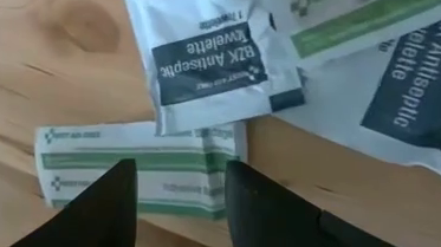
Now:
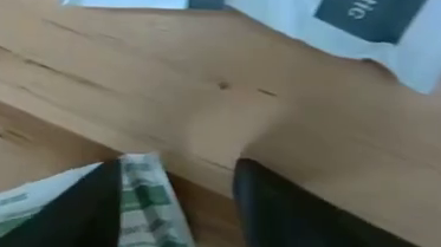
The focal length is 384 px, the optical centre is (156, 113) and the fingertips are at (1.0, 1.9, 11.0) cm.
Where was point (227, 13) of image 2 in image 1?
[283, 123]
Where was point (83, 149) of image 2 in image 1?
[164, 239]
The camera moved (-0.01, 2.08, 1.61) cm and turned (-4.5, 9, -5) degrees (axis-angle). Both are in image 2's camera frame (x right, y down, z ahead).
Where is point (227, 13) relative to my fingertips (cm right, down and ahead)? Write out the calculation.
In image 1: (283, 123)
Lens distortion: small
With the camera's turn undone = (283, 123) rotated by (4.5, -9, 5) degrees = (219, 101)
Disparity in y = 101 - 13 = 88 px
Pixels from centre = 101 - 113 = -12 px
Depth = (focal length * move down - pixels from centre * move ahead) / disparity = (384 * 2.08 - (-12) * 1.61) / 88 = (798.72 - (-19.32)) / 88 = 818.04 / 88 = 9.3 cm
Right of the camera = (x - centre x) * depth / focal length = (227 - 156) * 9.3 / 384 = 1.7 cm
Down from the camera = (y - centre y) * depth / focal length = (13 - 113) * 9.3 / 384 = -2.4 cm
From the fingertips = (right, down, depth) - fingertips = (1.7, -2.4, 9.3) - (1.0, 1.9, 11.0) = (0.7, -4.3, -1.7) cm
Between the fingers? no
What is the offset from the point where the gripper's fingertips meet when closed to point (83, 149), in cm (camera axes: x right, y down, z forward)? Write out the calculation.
In image 1: (164, 239)
Lens distortion: small
With the camera's turn undone = (164, 239) rotated by (4.5, -9, 5) degrees = (94, 205)
Disparity in y = 205 - 149 = 56 px
Pixels from centre = 205 - 113 = 92 px
Depth = (focal length * move down - pixels from centre * move ahead) / disparity = (384 * 2.08 - 92 * 1.61) / 56 = (798.72 - 148.12) / 56 = 650.6 / 56 = 11.6 cm
Right of the camera = (x - centre x) * depth / focal length = (83 - 156) * 11.6 / 384 = -2.2 cm
Down from the camera = (y - centre y) * depth / focal length = (149 - 113) * 11.6 / 384 = 1.1 cm
From the fingertips = (right, down, depth) - fingertips = (-2.2, 1.1, 11.6) - (1.0, 1.9, 11.0) = (-3.2, -0.8, 0.6) cm
Between the fingers? maybe
